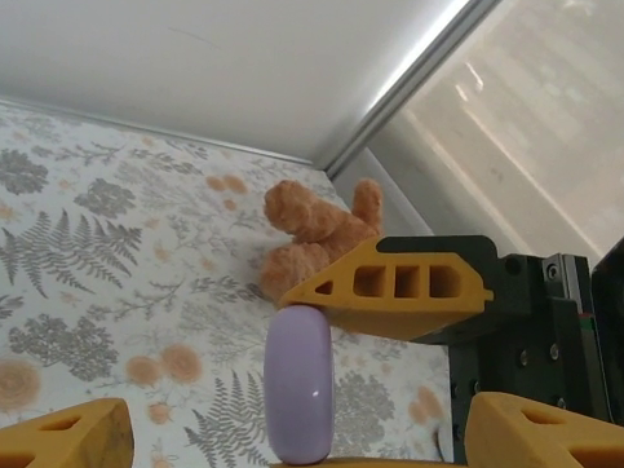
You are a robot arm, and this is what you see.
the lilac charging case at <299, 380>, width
Around 20 millimeters.
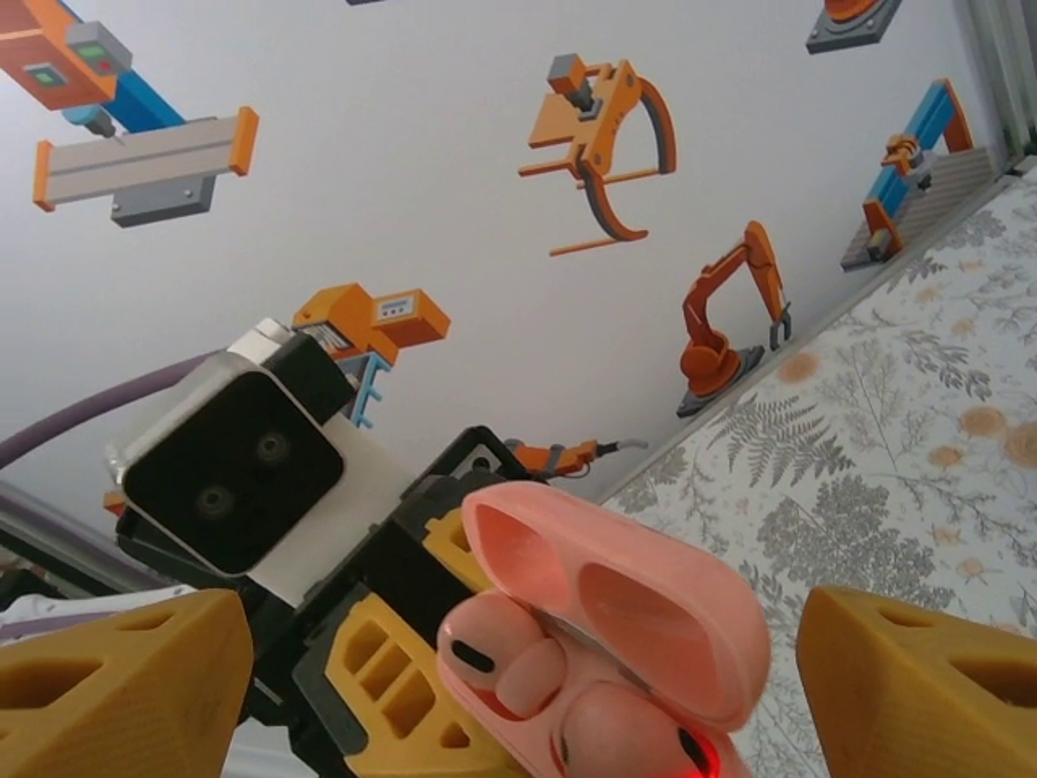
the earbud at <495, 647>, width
Around 21 millimeters.
